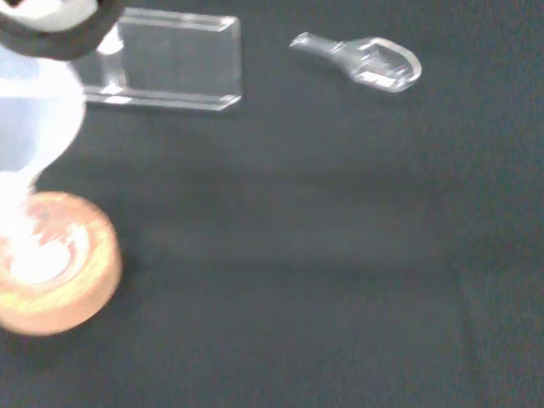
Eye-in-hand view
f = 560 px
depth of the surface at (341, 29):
50.4 centimetres
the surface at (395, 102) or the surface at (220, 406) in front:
the surface at (220, 406)
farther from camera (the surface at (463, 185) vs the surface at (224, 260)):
the surface at (463, 185)
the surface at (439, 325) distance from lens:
35.6 centimetres
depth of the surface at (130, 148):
40.1 centimetres
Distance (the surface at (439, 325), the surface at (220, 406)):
14.7 centimetres
